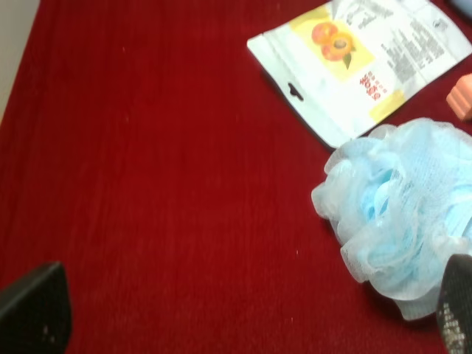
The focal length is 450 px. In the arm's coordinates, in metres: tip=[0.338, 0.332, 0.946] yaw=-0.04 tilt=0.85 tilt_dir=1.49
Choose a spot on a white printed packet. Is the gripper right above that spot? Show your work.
White printed packet: at (349, 68)
Spot straight below the gripper: below the picture
Offset right in the picture ≈ 0.114 m
Offset up in the picture ≈ 0.254 m
Picture right, in the arm's axes = (cos(yaw), sin(yaw)) = (cos(-0.04), sin(-0.04)) = (0.999, -0.040)
Picture up, in the arm's axes = (-sin(yaw), cos(yaw)) = (0.040, 0.999)
Move = offset right × picture right + offset up × picture up = 0.114 × (0.999, -0.040) + 0.254 × (0.040, 0.999) = (0.124, 0.249) m
Goal = tip + move = (0.338, 0.332) + (0.124, 0.249) = (0.462, 0.581) m
Distance to move = √(0.124² + 0.249²) = 0.278 m
Lined up (within 0.02 m)? 0.278 ≥ 0.02, so no
